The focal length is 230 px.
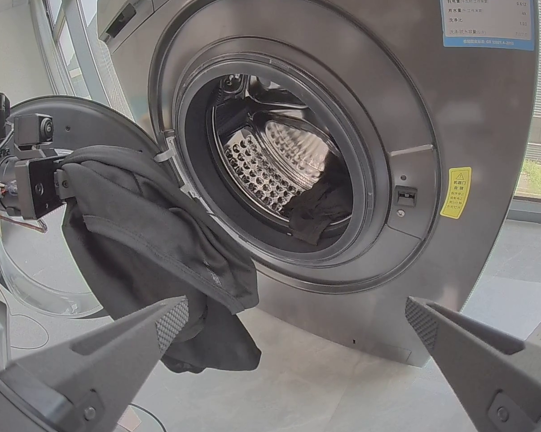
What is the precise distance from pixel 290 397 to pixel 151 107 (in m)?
0.66

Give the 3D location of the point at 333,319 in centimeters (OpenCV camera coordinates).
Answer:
(12.5, 21.7, 45.7)

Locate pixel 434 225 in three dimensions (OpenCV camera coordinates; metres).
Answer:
(0.163, 0.014, 0.202)

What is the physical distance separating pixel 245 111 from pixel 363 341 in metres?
0.62

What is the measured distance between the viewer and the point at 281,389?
49.1cm

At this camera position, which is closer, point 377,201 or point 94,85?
point 377,201

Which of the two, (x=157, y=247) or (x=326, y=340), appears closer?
(x=157, y=247)

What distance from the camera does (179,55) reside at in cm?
25.2

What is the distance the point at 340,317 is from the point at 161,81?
517mm

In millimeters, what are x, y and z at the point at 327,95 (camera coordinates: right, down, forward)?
(50, -107, 186)

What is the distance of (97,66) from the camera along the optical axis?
5.365 feet

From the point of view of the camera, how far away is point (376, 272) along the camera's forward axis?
0.987 feet

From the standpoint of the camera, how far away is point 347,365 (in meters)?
0.49

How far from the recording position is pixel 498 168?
5.20 inches

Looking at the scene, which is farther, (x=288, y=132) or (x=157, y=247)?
(x=288, y=132)

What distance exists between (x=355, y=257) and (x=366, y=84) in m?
0.22

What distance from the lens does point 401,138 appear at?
0.17 m

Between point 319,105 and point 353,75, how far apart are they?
43 mm

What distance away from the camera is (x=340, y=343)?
51.8 cm

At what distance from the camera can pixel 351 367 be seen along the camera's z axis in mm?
486

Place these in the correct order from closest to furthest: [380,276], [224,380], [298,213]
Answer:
[380,276], [298,213], [224,380]

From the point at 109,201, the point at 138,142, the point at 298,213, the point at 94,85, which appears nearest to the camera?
the point at 109,201

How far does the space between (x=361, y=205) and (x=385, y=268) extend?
106mm
